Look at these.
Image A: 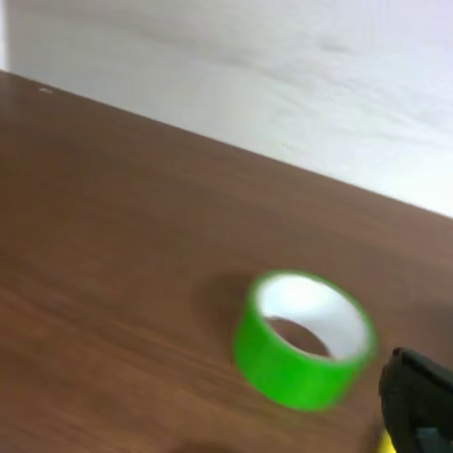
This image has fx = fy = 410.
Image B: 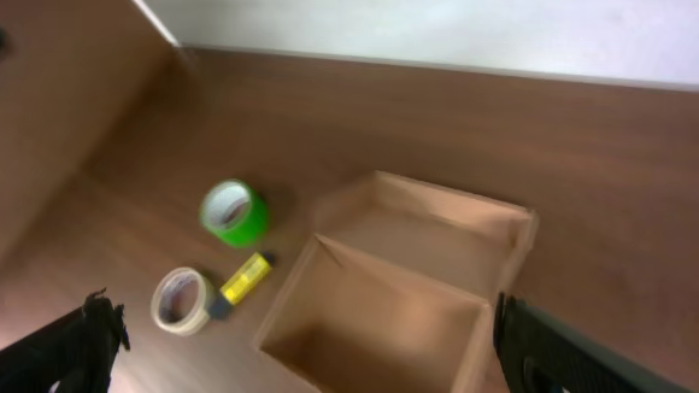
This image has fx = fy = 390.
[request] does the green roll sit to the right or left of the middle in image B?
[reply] left
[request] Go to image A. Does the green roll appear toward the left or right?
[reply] right
